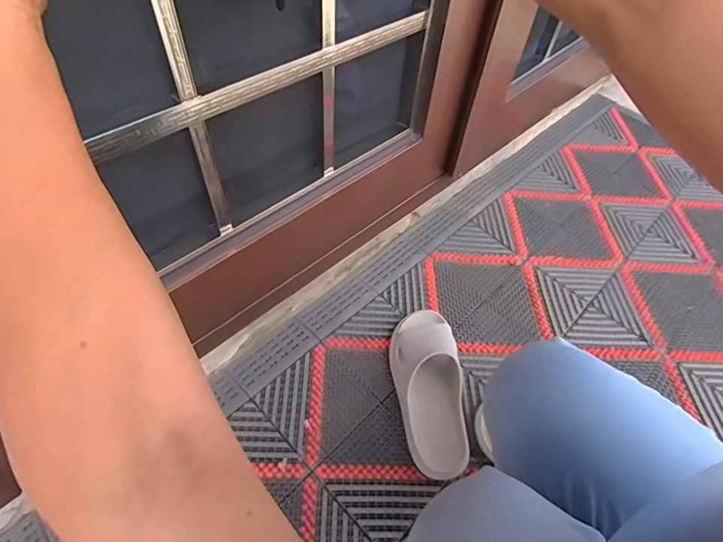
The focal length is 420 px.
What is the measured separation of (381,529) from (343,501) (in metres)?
0.06

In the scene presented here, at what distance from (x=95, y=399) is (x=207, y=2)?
15.35 inches

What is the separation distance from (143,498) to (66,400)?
47mm

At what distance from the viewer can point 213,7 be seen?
0.41m

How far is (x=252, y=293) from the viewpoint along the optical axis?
78.8cm

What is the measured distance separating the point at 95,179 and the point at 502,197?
3.032 feet

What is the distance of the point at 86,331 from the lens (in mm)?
169

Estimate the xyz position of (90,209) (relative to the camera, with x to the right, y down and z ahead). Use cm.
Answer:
(-12.4, -2.8, 19.1)

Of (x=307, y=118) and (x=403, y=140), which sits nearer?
(x=307, y=118)

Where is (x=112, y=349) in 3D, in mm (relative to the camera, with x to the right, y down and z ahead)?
(-104, 33, 175)

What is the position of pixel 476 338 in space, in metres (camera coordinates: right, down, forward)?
(0.211, 0.125, 0.769)

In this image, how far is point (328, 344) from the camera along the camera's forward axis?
731 mm

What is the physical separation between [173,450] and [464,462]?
52.8 cm

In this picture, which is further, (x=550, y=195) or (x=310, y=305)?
(x=550, y=195)

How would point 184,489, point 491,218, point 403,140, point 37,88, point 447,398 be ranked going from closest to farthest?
1. point 184,489
2. point 37,88
3. point 447,398
4. point 403,140
5. point 491,218

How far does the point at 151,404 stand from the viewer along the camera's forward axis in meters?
0.18

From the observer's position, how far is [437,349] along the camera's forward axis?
26.34 inches

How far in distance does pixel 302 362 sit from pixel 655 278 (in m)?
0.75

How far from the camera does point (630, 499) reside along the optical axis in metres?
0.32

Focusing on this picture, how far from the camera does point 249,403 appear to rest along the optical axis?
0.66m

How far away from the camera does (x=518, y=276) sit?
0.86 m

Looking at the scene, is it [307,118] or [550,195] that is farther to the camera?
[550,195]

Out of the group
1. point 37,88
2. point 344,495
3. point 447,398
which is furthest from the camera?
point 447,398
